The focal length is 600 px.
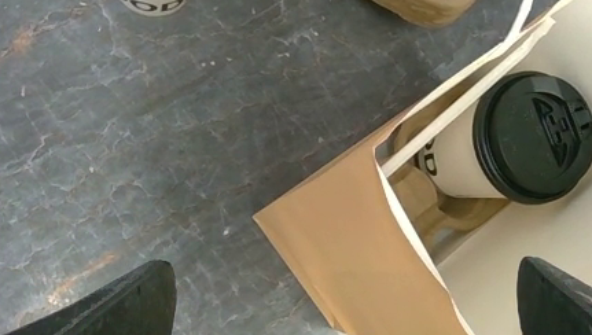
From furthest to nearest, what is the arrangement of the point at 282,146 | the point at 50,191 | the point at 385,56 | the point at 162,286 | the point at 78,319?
the point at 385,56 > the point at 282,146 > the point at 50,191 > the point at 162,286 > the point at 78,319

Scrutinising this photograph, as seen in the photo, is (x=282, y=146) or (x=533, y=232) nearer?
(x=533, y=232)

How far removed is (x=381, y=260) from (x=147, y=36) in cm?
29.4

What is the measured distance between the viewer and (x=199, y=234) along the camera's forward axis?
456 millimetres

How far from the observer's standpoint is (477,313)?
31.2 centimetres

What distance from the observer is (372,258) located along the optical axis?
0.892 ft

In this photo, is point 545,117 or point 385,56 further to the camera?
point 385,56

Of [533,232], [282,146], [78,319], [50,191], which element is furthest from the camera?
[282,146]

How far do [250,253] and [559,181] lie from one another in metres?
0.232

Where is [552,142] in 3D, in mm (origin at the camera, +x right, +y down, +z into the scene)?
(170, -17, 379)

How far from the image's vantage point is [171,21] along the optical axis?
47.7cm

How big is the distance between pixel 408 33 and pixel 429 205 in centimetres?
16.0

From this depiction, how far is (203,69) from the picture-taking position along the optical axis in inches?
18.78

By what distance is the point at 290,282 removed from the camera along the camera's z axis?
0.465 m

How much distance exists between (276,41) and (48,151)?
19.2cm

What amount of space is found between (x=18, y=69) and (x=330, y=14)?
0.796 ft

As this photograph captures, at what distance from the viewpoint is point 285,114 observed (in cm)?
48.6

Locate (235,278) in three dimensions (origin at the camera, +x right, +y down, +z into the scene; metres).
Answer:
(-0.045, 0.085, 0.456)

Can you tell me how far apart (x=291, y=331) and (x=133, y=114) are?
8.03 inches

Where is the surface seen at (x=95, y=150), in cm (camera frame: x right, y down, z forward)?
(-14.5, -1.2, 44.9)

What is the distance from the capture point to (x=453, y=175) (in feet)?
1.393

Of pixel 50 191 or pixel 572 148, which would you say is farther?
pixel 50 191

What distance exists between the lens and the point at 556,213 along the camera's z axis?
37.1cm
